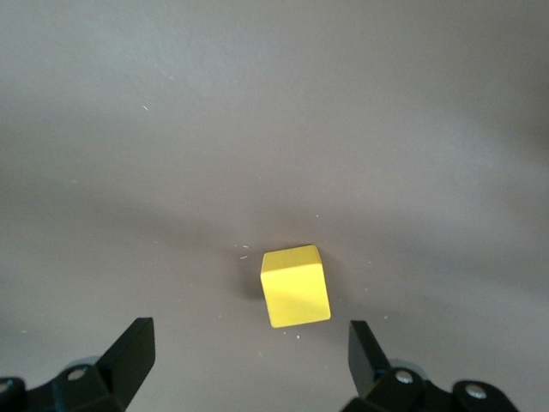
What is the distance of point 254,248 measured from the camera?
0.308m

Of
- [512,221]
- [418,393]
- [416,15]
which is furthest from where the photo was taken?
[512,221]

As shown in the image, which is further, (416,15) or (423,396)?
(416,15)

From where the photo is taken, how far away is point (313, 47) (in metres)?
0.271

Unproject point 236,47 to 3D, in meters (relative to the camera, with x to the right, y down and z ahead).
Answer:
(-0.033, -0.132, 0.273)

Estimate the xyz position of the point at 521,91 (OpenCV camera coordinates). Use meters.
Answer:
(0.202, -0.096, 0.272)

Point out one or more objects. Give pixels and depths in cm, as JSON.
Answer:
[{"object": "yellow block", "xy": [296, 286], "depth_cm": 26.1}]

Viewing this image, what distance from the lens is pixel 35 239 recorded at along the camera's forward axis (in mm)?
314

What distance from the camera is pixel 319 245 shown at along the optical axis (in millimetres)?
305

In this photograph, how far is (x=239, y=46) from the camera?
273mm

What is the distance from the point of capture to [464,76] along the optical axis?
27.1 cm

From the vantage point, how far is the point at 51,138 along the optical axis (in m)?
0.294

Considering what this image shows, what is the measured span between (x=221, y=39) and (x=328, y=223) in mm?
181

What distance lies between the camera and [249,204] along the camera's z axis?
0.983 ft

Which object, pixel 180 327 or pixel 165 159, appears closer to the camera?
pixel 165 159

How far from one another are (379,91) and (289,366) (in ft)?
0.893

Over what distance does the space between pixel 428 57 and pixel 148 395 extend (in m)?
0.417

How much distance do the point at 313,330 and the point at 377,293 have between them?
0.072 m
